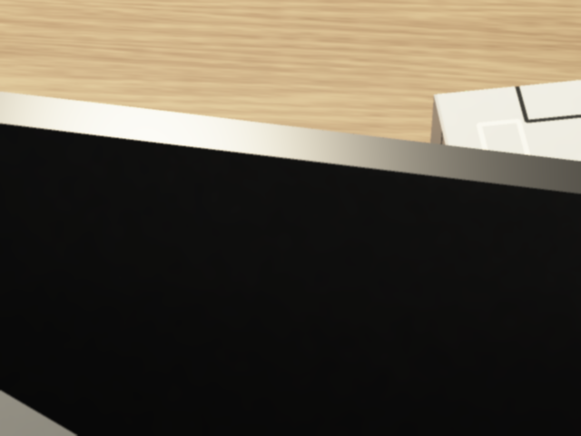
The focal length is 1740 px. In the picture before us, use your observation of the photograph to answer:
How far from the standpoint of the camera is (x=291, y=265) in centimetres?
38.2

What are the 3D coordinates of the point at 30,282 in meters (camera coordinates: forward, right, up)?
(0.404, -0.060, -0.015)

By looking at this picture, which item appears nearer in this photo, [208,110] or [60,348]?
[60,348]

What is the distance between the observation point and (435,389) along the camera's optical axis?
410 mm

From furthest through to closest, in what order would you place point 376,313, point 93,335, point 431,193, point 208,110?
point 208,110 > point 93,335 > point 376,313 > point 431,193

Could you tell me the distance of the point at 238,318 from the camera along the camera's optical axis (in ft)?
1.32

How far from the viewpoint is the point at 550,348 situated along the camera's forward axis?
390 millimetres

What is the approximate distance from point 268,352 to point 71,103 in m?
0.08

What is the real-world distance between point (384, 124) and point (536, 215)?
23.5 cm

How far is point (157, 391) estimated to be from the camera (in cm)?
43.2

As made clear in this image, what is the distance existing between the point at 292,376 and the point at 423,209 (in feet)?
0.24

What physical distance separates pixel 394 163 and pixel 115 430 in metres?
0.14

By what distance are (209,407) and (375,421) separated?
4.2 cm

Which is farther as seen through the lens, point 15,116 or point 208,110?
point 208,110

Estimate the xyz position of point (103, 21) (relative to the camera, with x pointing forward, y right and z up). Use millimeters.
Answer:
(619, -66, 70)

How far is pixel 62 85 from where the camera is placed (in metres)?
0.60

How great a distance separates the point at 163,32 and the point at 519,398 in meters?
0.25

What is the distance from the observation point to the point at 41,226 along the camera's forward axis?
15.23 inches

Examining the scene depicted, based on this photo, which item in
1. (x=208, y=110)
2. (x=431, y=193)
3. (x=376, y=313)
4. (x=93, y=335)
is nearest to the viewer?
(x=431, y=193)

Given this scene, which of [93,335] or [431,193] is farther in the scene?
[93,335]

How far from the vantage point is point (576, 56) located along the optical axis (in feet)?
1.99

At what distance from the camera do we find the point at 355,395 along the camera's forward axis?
418 mm

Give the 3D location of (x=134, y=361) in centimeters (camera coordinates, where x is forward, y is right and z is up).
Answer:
(42.3, -3.8, -3.5)
